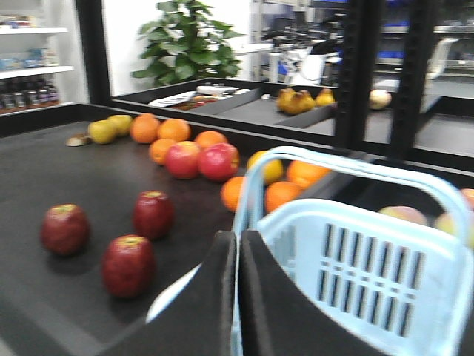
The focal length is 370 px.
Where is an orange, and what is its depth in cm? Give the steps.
Position in the image: (158, 148)
Edges: (153, 160), (165, 139)
Span in pixels = √((165 − 153)² + (160 − 139)²) = 24 px
Actual span ≈ 6.6 cm
Distance = focal length × actual span ÷ span in pixels = 370 × 6.6 ÷ 24 = 101.8 cm
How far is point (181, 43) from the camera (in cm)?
283.0
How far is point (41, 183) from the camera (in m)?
0.895
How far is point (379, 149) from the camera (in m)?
0.925
